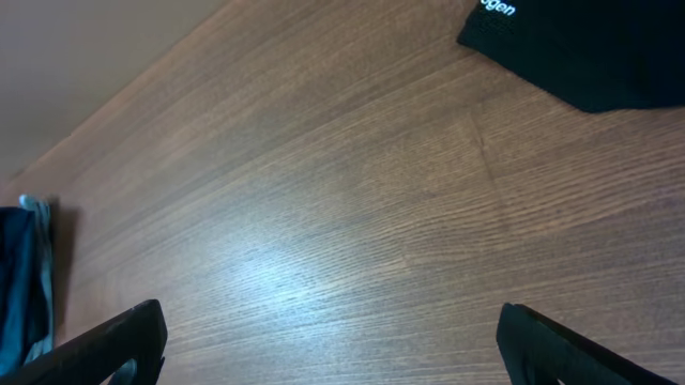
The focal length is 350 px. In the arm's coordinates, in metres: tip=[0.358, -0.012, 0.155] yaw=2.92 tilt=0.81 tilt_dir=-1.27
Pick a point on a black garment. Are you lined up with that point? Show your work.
Black garment: at (589, 48)
Spot straight below the gripper: (452, 296)
Offset right in the image ~ 0.098 m
Offset up in the image ~ 0.153 m
Image right, in the arm's axes = (cos(yaw), sin(yaw)) = (cos(2.92), sin(2.92)) = (-0.976, 0.220)
Image up, in the arm's axes = (-sin(yaw), cos(yaw)) = (-0.220, -0.976)
Move = offset right * image right + offset up * image up = 0.098 * (-0.976, 0.220) + 0.153 * (-0.220, -0.976) = (-0.129, -0.128) m
New position = tip + move = (0.358, -0.012) + (-0.129, -0.128) = (0.229, -0.140) m
Distance to move = sqrt((-0.129)**2 + (-0.128)**2) = 0.182 m
Lined up (within 0.02 m)? 0.182 >= 0.02, so no
